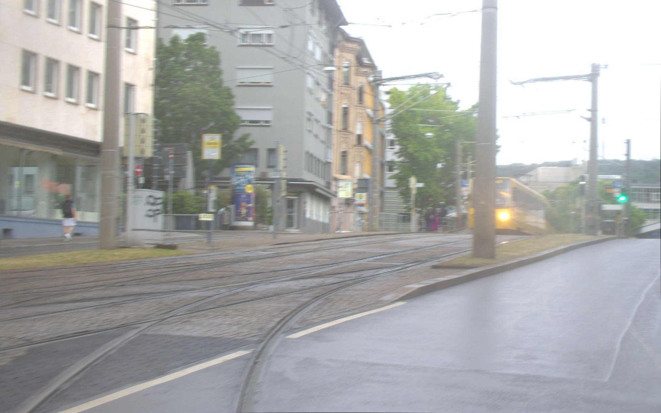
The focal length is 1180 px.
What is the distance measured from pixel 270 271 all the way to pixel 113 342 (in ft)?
39.1

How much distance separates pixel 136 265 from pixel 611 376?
1556cm

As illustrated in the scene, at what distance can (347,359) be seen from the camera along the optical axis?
1066 cm

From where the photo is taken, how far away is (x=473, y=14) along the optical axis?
27092mm

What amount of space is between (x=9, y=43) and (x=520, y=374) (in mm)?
33466

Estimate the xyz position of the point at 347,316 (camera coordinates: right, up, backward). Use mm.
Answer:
(234, -1402, -14597)

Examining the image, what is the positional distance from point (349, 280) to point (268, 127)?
58.1 metres

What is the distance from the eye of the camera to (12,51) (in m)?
40.9

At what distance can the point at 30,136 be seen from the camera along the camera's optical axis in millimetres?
43418

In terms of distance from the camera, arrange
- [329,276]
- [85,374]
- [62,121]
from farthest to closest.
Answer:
[62,121] → [329,276] → [85,374]

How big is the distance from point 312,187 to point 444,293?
59.4 m

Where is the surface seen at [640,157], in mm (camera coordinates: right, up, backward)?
(20911, 2994, -79071)

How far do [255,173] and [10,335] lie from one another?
190 feet

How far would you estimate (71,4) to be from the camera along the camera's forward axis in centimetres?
4466

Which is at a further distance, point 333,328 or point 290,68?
point 290,68

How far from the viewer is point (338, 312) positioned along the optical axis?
589 inches

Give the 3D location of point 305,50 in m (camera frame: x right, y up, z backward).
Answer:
(-1.54, 10.02, -78.42)

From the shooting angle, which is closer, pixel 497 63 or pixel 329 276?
pixel 329 276

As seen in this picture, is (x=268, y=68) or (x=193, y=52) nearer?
(x=193, y=52)

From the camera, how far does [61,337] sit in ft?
38.6

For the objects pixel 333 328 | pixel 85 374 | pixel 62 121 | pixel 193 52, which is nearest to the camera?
pixel 85 374

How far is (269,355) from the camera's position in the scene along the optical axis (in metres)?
11.2

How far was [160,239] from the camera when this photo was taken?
102 feet
